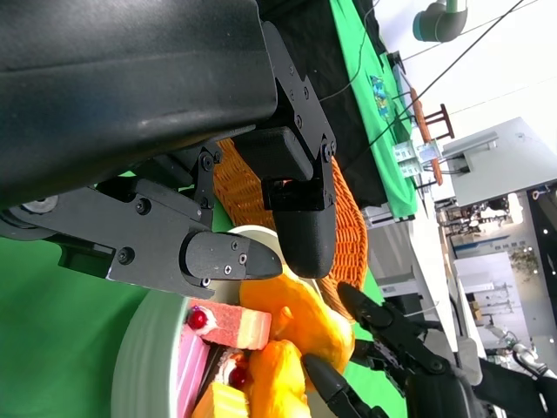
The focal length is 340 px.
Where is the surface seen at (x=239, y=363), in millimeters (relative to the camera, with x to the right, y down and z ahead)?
(-36, 124, 273)

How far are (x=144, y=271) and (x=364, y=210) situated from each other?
1017 millimetres

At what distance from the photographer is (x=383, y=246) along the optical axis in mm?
1244

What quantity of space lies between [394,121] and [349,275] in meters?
0.716

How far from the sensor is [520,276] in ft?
16.197

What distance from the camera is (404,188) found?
1.018 m

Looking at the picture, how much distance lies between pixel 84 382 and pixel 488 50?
2081 millimetres

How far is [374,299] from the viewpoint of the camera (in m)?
0.740

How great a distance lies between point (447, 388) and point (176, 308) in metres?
0.183

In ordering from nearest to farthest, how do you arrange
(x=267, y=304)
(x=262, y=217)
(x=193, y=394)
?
1. (x=193, y=394)
2. (x=267, y=304)
3. (x=262, y=217)

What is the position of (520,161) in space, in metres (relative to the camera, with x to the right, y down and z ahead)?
(0.879, -0.182, 1.256)

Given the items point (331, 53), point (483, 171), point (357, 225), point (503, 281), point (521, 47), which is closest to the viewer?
point (357, 225)

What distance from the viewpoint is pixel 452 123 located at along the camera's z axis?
6.259 ft

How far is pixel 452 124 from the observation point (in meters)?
1.911

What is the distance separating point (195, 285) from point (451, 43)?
2092 millimetres

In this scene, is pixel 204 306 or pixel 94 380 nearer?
pixel 94 380

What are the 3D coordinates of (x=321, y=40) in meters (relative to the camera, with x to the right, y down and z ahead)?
(0.092, -0.426, 0.849)

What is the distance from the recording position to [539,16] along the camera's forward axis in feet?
5.148

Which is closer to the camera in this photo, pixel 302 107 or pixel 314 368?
pixel 302 107

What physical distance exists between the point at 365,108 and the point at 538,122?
4.872ft

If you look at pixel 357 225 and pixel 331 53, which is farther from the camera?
pixel 331 53

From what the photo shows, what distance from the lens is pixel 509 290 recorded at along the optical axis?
16.164 feet

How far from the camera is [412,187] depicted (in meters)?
1.088
